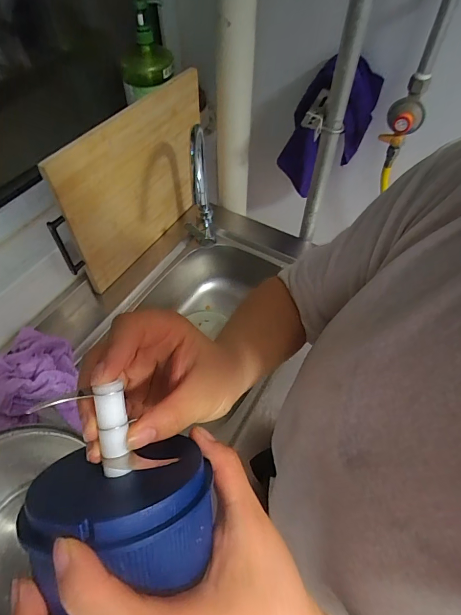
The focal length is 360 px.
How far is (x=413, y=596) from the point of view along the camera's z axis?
0.189 meters

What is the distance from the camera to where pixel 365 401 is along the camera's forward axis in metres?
0.251

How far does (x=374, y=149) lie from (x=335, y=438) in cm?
67.4

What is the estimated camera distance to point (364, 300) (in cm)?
27.4

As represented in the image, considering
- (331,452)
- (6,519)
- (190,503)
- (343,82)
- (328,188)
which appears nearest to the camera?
(190,503)

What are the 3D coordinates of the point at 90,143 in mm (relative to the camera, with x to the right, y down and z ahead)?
(-222, -261, 574)

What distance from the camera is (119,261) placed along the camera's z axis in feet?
2.495

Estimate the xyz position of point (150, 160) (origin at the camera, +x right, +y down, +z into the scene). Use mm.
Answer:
(-158, -292, 718)

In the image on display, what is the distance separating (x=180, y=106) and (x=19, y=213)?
378 millimetres

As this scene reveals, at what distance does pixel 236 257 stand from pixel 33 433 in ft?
2.198

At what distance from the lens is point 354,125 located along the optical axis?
0.726m

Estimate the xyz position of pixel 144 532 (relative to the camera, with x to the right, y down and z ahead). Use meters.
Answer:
(-0.034, 0.089, 0.143)

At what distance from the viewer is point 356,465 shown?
243 millimetres

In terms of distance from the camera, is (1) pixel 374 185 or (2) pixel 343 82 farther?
(1) pixel 374 185

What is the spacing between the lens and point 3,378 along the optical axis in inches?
24.10

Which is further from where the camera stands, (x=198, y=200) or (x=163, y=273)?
(x=163, y=273)

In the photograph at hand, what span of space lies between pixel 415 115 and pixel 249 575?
2.360 ft

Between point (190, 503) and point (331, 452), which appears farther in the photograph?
point (331, 452)

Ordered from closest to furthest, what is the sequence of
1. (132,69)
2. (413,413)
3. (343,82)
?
(413,413), (343,82), (132,69)

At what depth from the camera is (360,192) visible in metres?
0.790

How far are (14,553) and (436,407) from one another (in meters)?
0.588

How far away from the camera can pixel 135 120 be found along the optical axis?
0.618 m

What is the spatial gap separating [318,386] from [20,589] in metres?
0.217
